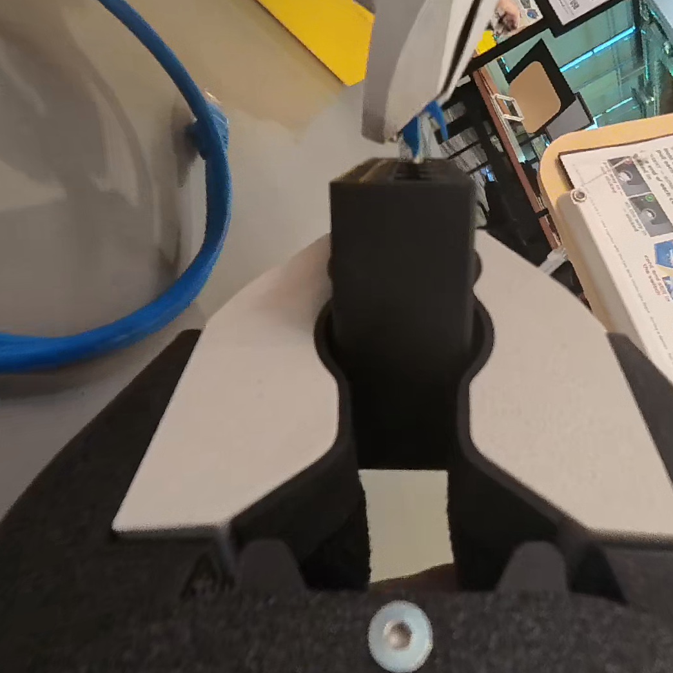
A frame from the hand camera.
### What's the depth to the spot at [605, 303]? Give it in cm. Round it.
The spot at [605, 303] lies at roughly 37 cm from the camera.

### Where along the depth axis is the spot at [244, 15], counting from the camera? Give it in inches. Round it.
Seen from the camera, the spot at [244, 15] lies at a depth of 12 in.

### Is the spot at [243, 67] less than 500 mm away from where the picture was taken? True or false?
true

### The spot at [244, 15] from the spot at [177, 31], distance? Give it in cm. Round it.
The spot at [244, 15] and the spot at [177, 31] sit about 9 cm from each other.

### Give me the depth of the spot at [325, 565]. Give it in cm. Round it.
The spot at [325, 565] lies at roughly 18 cm from the camera.

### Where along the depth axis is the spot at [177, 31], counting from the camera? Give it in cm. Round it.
From the viewpoint of this photo, the spot at [177, 31] is 24 cm away.

